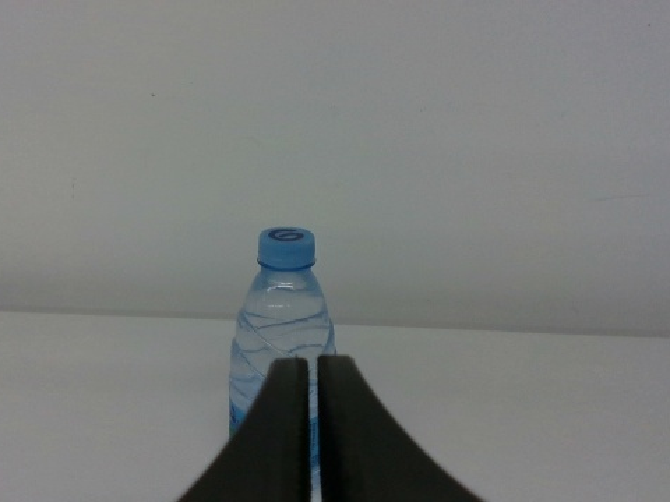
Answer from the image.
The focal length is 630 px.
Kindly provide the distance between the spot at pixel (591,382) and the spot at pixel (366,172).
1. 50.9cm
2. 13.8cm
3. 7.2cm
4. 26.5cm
4
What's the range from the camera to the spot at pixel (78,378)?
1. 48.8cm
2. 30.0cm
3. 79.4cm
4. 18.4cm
1
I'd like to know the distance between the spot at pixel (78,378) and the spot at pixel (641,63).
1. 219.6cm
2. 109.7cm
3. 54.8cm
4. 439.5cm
3
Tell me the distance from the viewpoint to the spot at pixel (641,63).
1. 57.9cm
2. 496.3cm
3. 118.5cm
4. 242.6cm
1
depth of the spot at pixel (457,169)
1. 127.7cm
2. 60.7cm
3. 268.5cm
2
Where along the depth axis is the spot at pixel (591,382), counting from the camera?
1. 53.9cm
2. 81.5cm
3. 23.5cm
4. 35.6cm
1
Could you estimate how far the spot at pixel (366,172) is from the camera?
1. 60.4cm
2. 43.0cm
1
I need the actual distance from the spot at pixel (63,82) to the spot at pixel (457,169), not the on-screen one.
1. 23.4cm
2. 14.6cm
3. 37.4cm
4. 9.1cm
3
